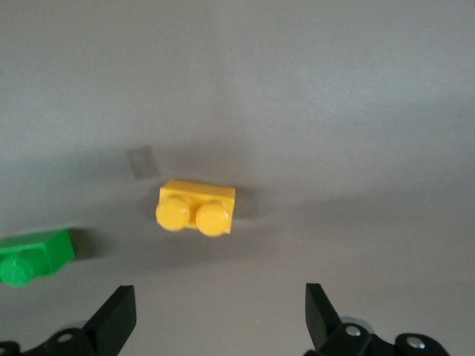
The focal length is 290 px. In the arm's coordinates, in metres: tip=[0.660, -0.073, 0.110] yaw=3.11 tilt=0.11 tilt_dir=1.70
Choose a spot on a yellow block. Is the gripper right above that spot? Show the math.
Yellow block: at (196, 207)
Going straight down, the gripper lands at: (225, 236)
Error right in the picture ≈ -0.024 m
Error up in the picture ≈ 0.025 m
Picture right, in the arm's axes = (cos(yaw), sin(yaw)) = (cos(3.11), sin(3.11)) = (-1.000, 0.032)
Picture up, in the arm's axes = (-sin(yaw), cos(yaw)) = (-0.032, -1.000)
Move = error right × picture right + error up × picture up = -0.024 × (-1.000, 0.032) + 0.025 × (-0.032, -1.000) = (0.023, -0.026) m
New position = tip + move = (0.660, -0.073) + (0.023, -0.026) = (0.683, -0.099) m
Length of the move = √(0.023² + (-0.026)²) = 0.035 m
Lined up (within 0.02 m)? 0.035 ≥ 0.02, so no
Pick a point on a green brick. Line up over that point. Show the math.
Green brick: at (33, 257)
Going straight down, the gripper lands at: (225, 236)
Error right in the picture ≈ -0.157 m
Error up in the picture ≈ -0.012 m
Picture right, in the arm's axes = (cos(yaw), sin(yaw)) = (cos(3.11), sin(3.11)) = (-1.000, 0.032)
Picture up, in the arm's axes = (-sin(yaw), cos(yaw)) = (-0.032, -1.000)
Move = error right × picture right + error up × picture up = -0.157 × (-1.000, 0.032) + (-0.012) × (-0.032, -1.000) = (0.157, 0.007) m
New position = tip + move = (0.660, -0.073) + (0.157, 0.007) = (0.817, -0.066) m
Length of the move = √(0.157² + 0.007²) = 0.157 m
Lined up before moving (within 0.02 m)? 0.157 ≥ 0.02, so no
